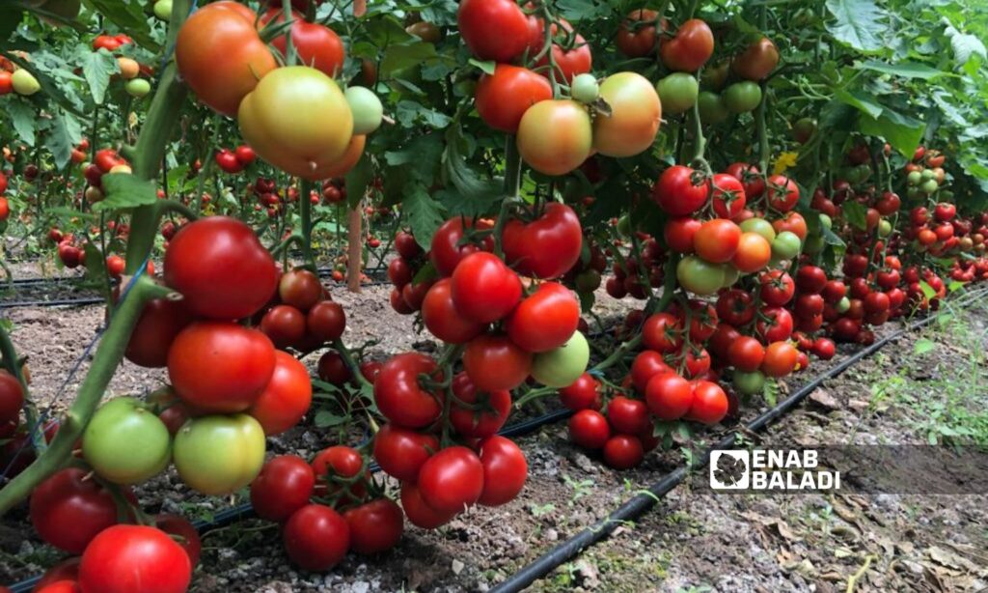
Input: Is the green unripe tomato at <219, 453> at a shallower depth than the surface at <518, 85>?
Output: yes
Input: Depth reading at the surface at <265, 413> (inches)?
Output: 27.9 in
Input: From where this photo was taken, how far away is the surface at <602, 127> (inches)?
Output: 29.9 in
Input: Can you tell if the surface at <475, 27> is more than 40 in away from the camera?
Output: no
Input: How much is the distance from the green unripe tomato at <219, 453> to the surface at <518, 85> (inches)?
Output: 15.2 in
